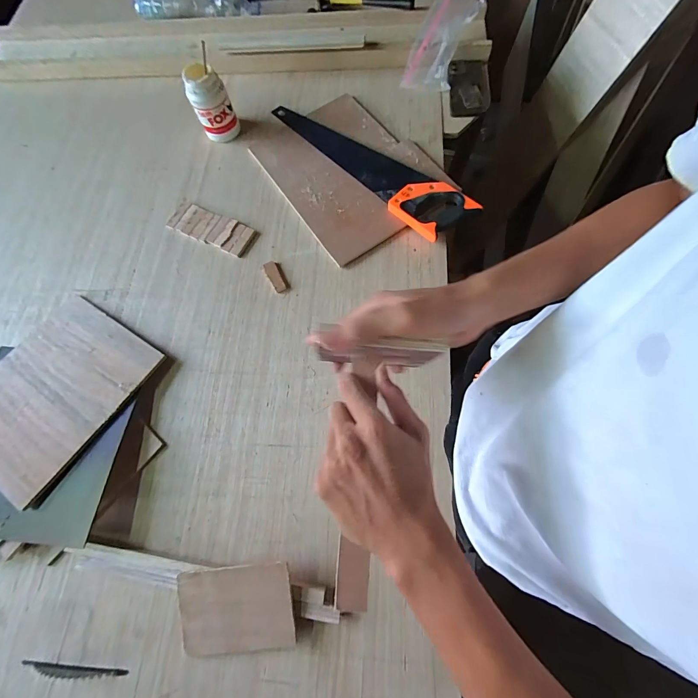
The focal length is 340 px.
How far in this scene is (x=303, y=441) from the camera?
0.576 meters

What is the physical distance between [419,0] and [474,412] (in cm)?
99.3

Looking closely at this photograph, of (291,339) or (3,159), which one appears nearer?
(291,339)

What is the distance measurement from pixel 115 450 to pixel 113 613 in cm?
22.9

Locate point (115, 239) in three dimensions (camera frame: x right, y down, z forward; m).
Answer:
(-0.497, -0.235, 0.732)

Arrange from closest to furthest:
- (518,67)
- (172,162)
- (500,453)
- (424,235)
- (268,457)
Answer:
(500,453), (268,457), (424,235), (172,162), (518,67)

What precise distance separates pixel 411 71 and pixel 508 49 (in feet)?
2.772

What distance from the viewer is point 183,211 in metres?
0.725

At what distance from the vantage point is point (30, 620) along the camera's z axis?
53.2 cm

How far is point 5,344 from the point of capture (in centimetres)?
66.7

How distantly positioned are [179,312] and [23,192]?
53.6 cm

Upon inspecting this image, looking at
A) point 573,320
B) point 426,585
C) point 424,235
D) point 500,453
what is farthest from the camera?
point 424,235

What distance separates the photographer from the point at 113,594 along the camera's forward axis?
53.3 centimetres

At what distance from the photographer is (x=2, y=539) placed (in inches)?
20.83

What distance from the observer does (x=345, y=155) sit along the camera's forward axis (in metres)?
0.724

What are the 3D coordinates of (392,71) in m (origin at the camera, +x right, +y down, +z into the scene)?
(0.106, -0.666, 0.800)

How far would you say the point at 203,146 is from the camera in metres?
0.781

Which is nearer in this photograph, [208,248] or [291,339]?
[291,339]

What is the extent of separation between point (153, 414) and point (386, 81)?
2.910 ft

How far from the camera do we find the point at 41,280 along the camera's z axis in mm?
710

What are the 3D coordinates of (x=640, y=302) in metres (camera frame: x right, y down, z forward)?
(0.208, -0.034, 0.243)

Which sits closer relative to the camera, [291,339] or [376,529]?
[376,529]

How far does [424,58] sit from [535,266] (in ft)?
2.483
